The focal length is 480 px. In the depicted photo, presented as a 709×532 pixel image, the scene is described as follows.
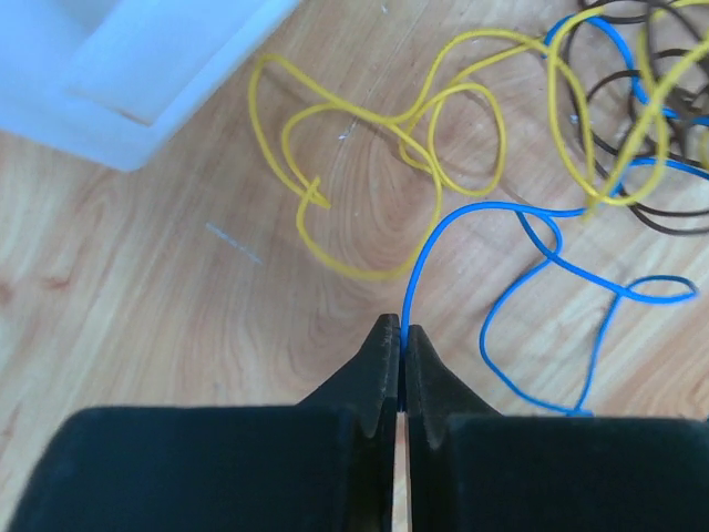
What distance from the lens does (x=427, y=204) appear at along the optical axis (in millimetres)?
164

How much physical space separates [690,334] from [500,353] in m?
0.08

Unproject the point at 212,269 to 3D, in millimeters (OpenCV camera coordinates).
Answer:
(-50, 1, 177)

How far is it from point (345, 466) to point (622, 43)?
15.7 cm

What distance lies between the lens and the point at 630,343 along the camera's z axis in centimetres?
18.3

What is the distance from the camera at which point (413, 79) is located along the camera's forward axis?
149 mm

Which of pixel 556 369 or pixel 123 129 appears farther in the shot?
pixel 556 369

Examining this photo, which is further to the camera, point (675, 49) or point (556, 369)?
point (556, 369)

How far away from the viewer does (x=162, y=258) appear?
0.18 meters

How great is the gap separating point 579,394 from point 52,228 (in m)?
0.21

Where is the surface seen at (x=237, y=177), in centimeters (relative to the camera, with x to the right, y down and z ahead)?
(-3.8, -2.9, 16.4)

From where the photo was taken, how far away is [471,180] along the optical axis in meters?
0.16

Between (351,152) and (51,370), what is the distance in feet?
0.47

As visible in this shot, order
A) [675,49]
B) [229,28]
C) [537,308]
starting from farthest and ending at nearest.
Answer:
[537,308] → [675,49] → [229,28]

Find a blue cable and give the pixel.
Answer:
[481,206]

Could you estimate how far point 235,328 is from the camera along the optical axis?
0.19m

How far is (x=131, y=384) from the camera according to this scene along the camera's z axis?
19.8cm

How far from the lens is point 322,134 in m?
0.16
